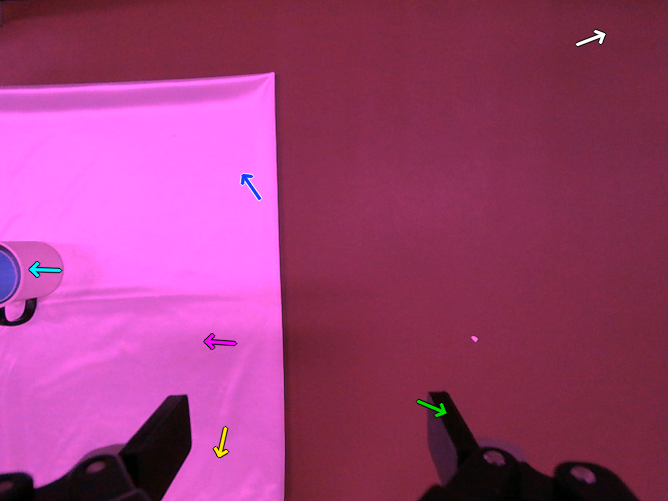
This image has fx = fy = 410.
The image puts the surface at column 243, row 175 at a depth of 24.1 in.
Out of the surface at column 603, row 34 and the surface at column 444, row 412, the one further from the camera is the surface at column 603, row 34.
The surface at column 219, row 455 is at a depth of 25.0 in.
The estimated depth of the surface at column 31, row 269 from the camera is 22.3 in.
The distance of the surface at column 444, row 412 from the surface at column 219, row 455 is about 24.2 in.
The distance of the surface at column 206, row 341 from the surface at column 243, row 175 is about 10.4 in.
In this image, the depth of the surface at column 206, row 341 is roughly 24.7 in.
